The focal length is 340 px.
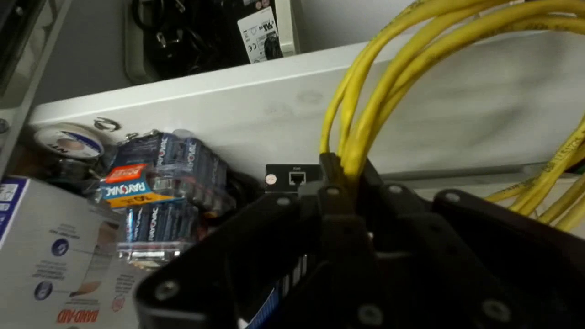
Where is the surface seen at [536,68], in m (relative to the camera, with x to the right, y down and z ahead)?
(0.155, -0.062, 0.215)

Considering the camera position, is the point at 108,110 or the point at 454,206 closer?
the point at 454,206

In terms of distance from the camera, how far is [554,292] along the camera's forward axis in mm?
91

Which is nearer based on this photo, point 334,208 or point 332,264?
point 332,264

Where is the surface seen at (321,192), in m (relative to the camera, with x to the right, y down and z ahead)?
(0.010, 0.010, 0.126)

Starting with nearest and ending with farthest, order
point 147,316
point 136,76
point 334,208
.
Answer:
point 147,316
point 334,208
point 136,76

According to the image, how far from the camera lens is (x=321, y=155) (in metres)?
0.163

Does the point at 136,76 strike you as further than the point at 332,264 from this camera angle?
Yes

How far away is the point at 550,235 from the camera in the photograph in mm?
101

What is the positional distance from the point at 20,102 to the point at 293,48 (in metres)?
0.262

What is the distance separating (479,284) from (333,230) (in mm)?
38

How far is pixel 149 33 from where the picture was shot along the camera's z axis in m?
0.450

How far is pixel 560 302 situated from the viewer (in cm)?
8.9

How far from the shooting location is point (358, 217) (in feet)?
0.340

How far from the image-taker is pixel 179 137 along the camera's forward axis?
0.298 meters

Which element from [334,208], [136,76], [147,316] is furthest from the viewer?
[136,76]

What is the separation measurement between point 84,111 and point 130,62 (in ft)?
0.689

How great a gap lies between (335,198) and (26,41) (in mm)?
302

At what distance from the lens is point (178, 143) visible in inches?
11.62

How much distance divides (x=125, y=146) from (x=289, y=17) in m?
0.230

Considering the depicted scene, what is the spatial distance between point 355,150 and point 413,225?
5.2 cm

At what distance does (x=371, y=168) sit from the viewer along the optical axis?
0.154m

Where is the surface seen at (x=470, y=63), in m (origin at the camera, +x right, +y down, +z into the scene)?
(0.111, -0.064, 0.210)
